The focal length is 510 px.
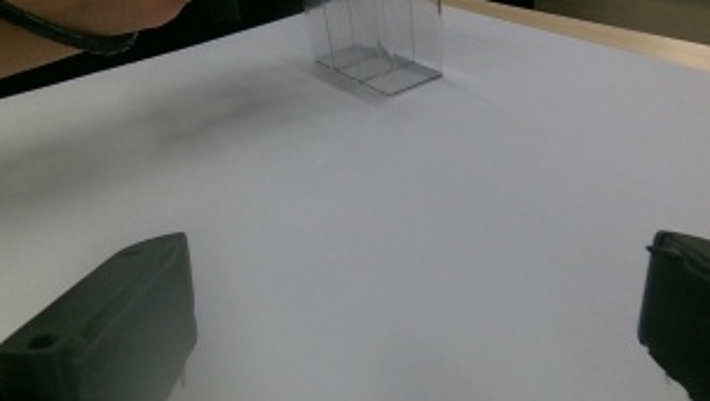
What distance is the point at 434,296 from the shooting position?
0.740ft

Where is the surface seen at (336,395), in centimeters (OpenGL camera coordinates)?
(-0.7, -7.4, -19.2)

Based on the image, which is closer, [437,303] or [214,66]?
[437,303]

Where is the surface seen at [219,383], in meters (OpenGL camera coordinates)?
(-0.055, -0.075, -0.206)

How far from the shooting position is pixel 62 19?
13.46 inches

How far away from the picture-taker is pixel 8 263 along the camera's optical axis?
0.986 feet

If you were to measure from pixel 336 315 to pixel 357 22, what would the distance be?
24.9cm

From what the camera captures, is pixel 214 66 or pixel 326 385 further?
pixel 214 66

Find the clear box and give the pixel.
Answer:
(373, 17)

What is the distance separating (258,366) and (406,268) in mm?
82

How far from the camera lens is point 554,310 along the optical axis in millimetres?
208

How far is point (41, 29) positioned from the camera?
332 mm

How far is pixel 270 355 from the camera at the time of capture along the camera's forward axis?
0.21 meters

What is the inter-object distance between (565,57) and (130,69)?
1.478ft

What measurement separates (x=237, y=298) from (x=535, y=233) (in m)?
0.15

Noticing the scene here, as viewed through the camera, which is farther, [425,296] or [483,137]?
[483,137]

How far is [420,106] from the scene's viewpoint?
0.38 meters

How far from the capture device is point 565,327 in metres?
0.20
